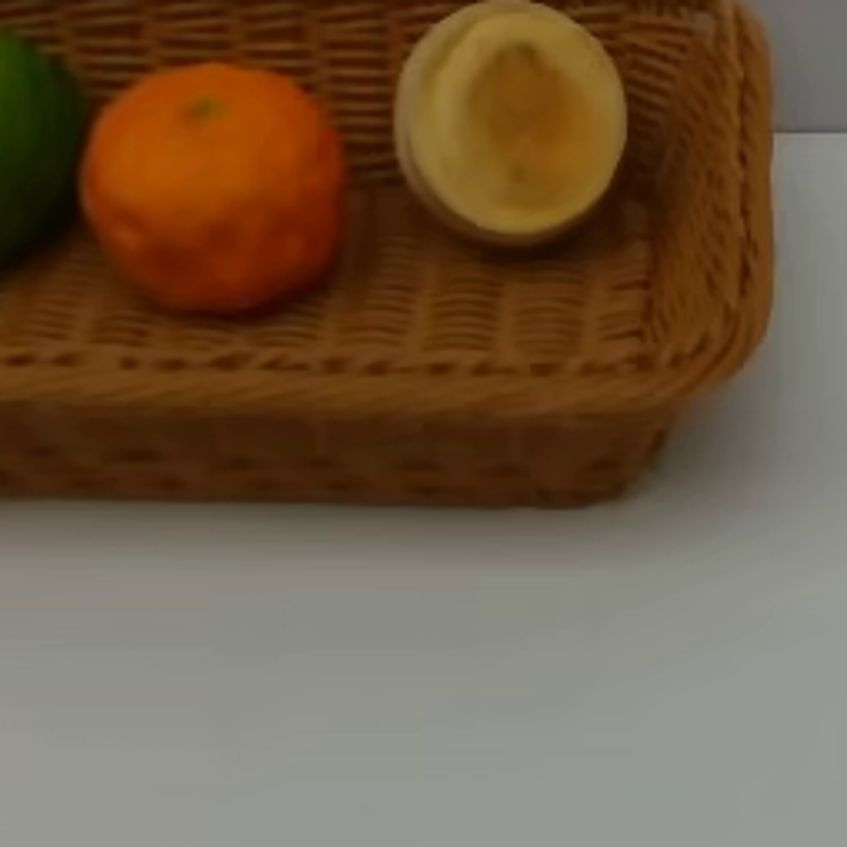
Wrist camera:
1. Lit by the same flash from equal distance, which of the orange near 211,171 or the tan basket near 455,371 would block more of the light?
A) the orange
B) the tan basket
B) the tan basket
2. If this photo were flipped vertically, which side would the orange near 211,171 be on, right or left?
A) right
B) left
B) left
